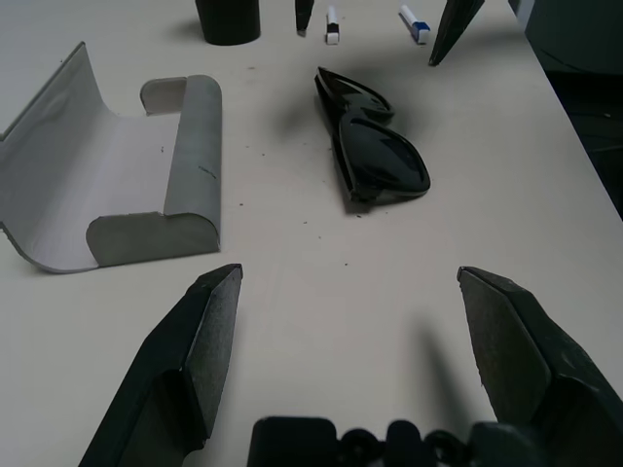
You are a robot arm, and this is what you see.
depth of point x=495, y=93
284 millimetres

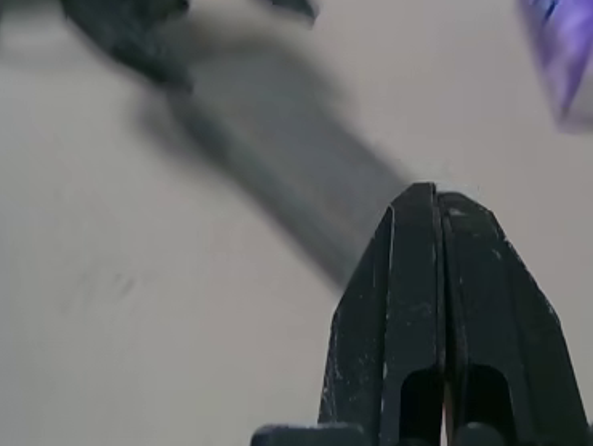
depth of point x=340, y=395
82 millimetres

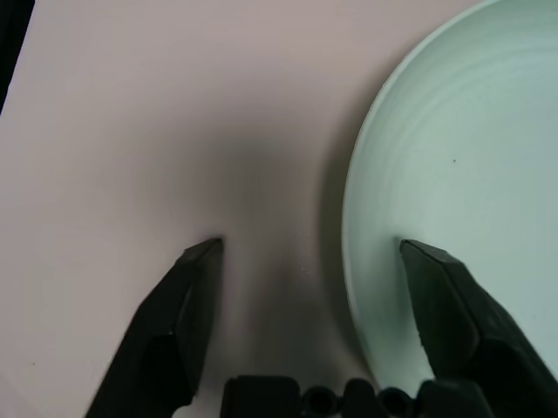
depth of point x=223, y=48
142 millimetres

